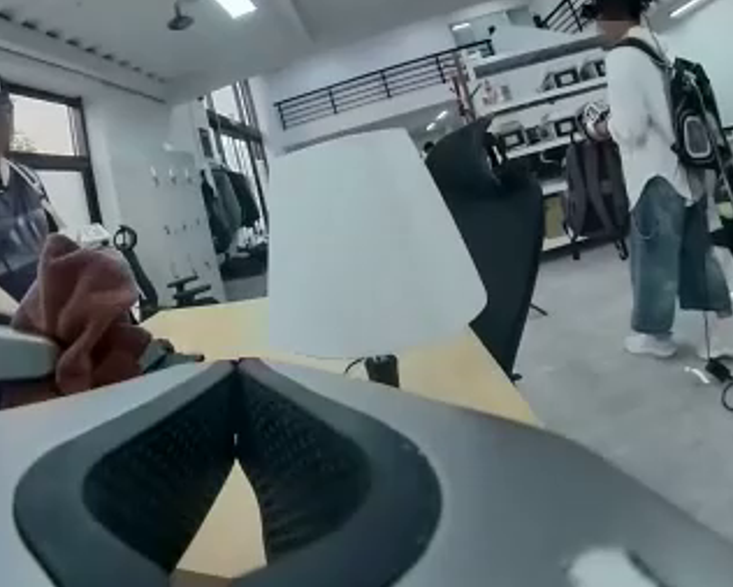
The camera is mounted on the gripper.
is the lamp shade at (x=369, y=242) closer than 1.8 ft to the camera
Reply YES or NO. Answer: YES.
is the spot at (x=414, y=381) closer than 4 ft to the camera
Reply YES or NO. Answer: YES.
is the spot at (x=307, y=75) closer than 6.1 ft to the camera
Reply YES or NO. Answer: NO.
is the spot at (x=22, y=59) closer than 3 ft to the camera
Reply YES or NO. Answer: NO.
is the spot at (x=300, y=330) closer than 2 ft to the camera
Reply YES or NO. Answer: YES.
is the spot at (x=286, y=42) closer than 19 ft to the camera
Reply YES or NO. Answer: YES.
